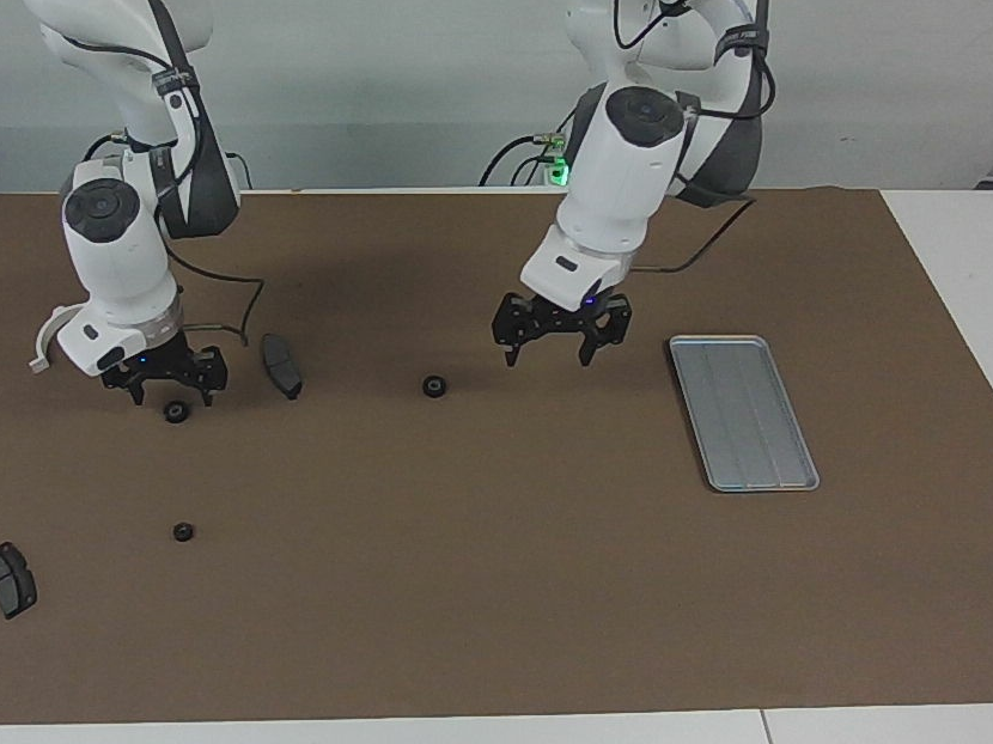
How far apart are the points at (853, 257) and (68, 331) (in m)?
1.161
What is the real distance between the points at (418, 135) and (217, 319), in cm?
105.0
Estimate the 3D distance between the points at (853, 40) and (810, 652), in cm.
155.5
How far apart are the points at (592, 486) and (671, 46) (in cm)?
68.1
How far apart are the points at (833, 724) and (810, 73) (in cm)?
160.0
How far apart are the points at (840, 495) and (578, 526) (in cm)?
34.7
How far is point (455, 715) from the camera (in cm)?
78.4
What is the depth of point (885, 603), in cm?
86.2
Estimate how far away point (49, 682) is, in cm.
79.2
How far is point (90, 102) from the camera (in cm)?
180.2
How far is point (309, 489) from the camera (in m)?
0.930
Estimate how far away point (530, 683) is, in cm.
80.3
